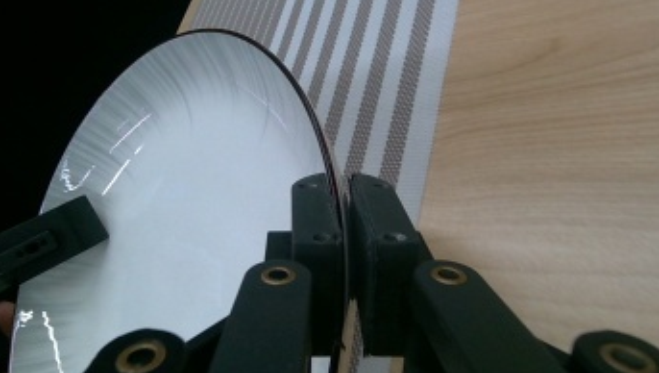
Input: Is the spot at (208, 125) nearer than 8cm to the camera or not? Answer in JSON.
Output: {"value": false}
Input: Is the spot at (465, 114) nearer than 50cm to the camera or not? Answer in JSON.
Output: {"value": true}
Input: Is the spot at (575, 285) nearer than 10cm to the camera or not? Answer in JSON.
Output: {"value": false}
Input: Is the spot at (381, 135) nearer than 50cm to the camera or not? Answer in JSON.
Output: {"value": true}
Input: Is the spot at (287, 168) nearer than 20cm to the camera or not? Answer in JSON.
Output: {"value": true}
Input: Is the spot at (229, 58) nearer than 20cm to the camera or not? Answer in JSON.
Output: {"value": true}
